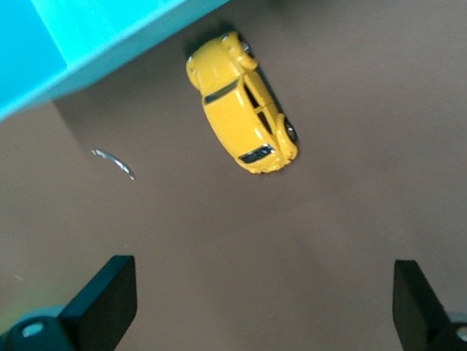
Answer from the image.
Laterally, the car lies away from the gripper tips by 21 millimeters to the left.
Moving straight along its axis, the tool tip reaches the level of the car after 147 millimeters.
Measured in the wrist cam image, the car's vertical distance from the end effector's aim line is 47 millimeters up.
